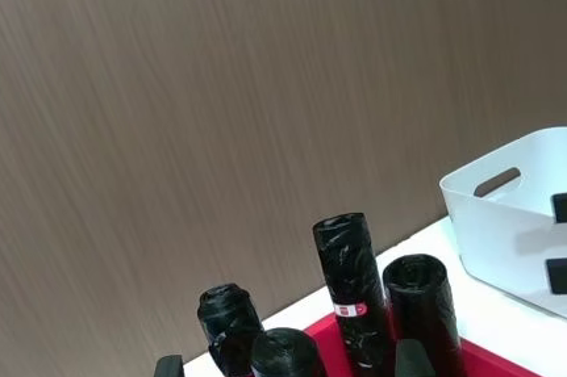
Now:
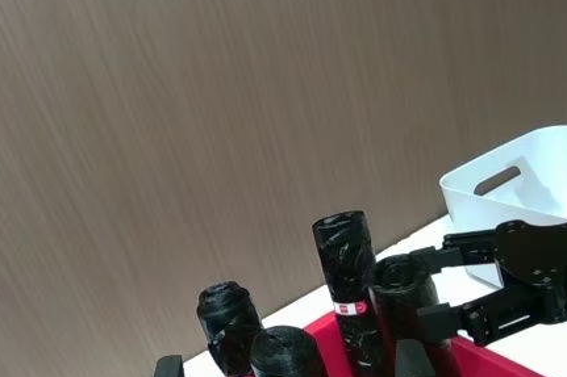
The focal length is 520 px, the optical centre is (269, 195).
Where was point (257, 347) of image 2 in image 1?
[257, 349]
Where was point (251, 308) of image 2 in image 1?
[252, 309]
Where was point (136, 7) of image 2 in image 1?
[136, 9]
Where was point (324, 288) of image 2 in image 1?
[324, 289]
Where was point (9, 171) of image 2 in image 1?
[10, 173]
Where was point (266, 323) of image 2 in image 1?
[266, 325]
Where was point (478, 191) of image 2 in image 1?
[478, 192]
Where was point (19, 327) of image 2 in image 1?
[19, 329]
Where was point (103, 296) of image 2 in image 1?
[103, 297]
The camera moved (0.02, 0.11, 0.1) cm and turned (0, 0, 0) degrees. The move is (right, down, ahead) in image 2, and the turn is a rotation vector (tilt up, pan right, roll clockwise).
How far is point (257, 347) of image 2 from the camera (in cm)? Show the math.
Same point in image 1: (257, 349)
Lens distortion: small
Corrected for the turn = (257, 349) rotated by (0, 0, 0) degrees = (257, 349)
Shift in y = 349 − 347 = 2 px, too small to triangulate
Estimated depth ≈ 30.1 cm
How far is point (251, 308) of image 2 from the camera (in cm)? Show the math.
Same point in image 1: (252, 309)
Lens distortion: small
Corrected for the turn = (252, 309) rotated by (0, 0, 0) degrees = (252, 309)
Shift in x = 252 − 251 = 1 px, too small to triangulate
Estimated depth ≈ 39.0 cm
